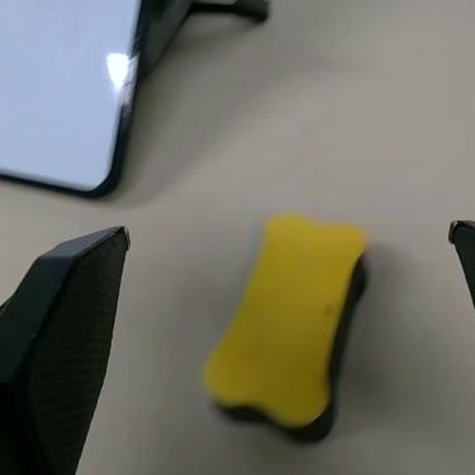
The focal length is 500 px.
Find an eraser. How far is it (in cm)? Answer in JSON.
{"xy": [289, 327], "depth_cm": 14.8}
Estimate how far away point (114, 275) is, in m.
0.098
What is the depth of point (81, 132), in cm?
21.2
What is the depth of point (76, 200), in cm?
21.8
